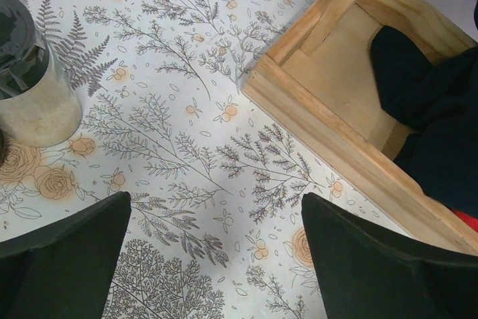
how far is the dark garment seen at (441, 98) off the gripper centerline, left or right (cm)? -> 23.2 cm to the right, roughly.
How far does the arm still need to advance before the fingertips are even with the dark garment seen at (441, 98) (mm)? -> 160 mm more.
